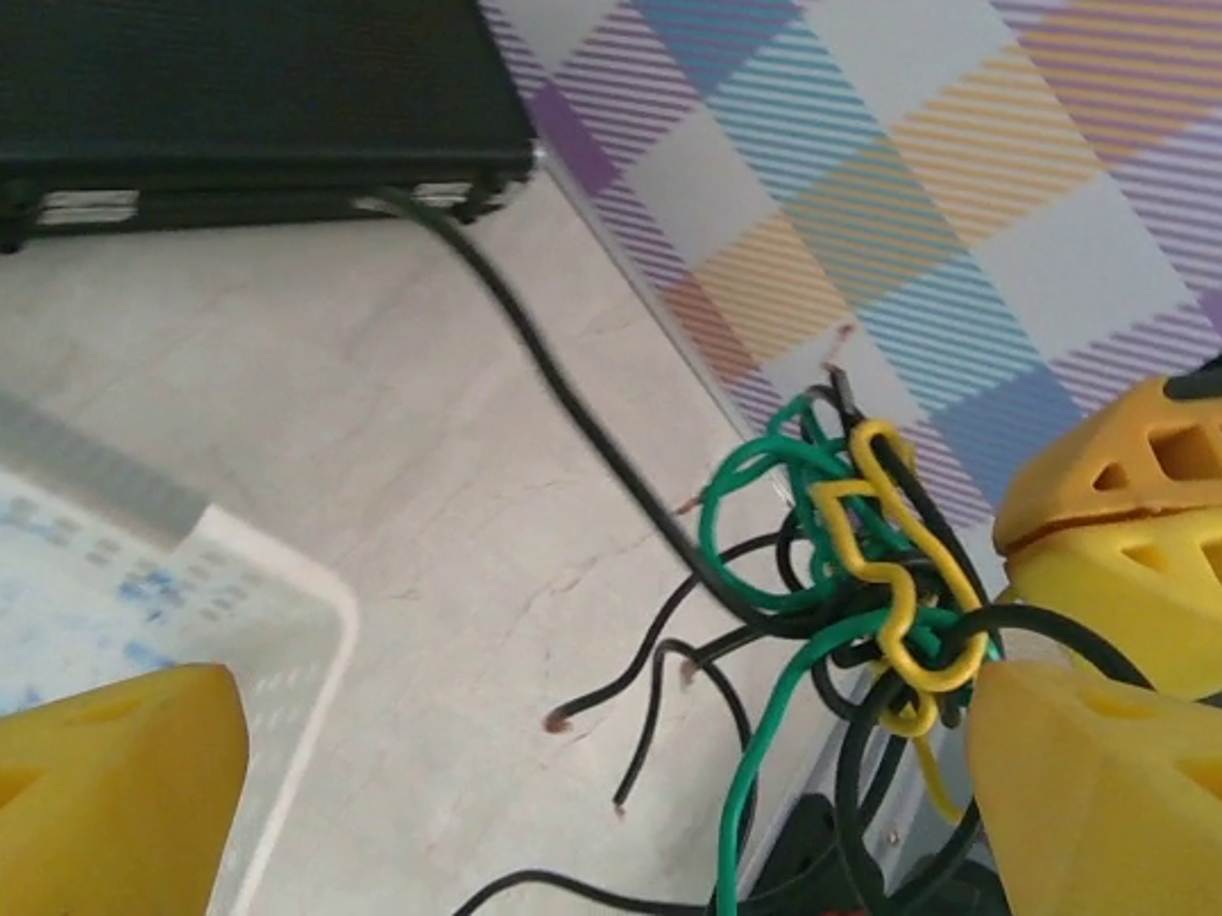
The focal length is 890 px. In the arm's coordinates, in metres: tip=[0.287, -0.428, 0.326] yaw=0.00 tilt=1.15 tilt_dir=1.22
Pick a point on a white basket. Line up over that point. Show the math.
White basket: at (53, 570)
Going straight down, the gripper lands at: (54, 872)
Offset right in the picture ≈ -0.030 m
Offset up in the picture ≈ 0.096 m
Picture right, in the arm's axes = (cos(yaw), sin(yaw)) = (cos(0.00), sin(0.00)) = (1.000, 0.000)
Picture up, in the arm's axes = (-sin(yaw), cos(yaw)) = (0.000, 1.000)
Move = offset right * picture right + offset up * picture up = -0.030 * (1.000, 0.000) + 0.096 * (0.000, 1.000) = (-0.030, 0.096) m
Goal = tip + move = (0.287, -0.428) + (-0.030, 0.096) = (0.257, -0.332) m
Distance to move = sqrt((-0.030)^2 + 0.096^2) = 0.101 m
Lined up before moving (within 0.02 m)? 0.101 >= 0.02, so no
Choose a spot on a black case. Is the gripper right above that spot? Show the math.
Black case: at (153, 26)
Going straight down, the gripper lands at: (54, 872)
Offset right in the picture ≈ -0.068 m, ignoring height (the point only appears right of the landing spot because of the viewpoint)
Offset up in the picture ≈ 0.305 m
Picture right, in the arm's axes = (cos(yaw), sin(yaw)) = (cos(0.00), sin(0.00)) = (1.000, 0.000)
Picture up, in the arm's axes = (-sin(yaw), cos(yaw)) = (0.000, 1.000)
Move = offset right * picture right + offset up * picture up = -0.068 * (1.000, 0.000) + 0.305 * (0.000, 1.000) = (-0.068, 0.305) m
Goal = tip + move = (0.287, -0.428) + (-0.068, 0.305) = (0.219, -0.123) m
Distance to move = sqrt((-0.068)^2 + 0.305^2) = 0.312 m
Lined up (within 0.02 m)? 0.312 >= 0.02, so no
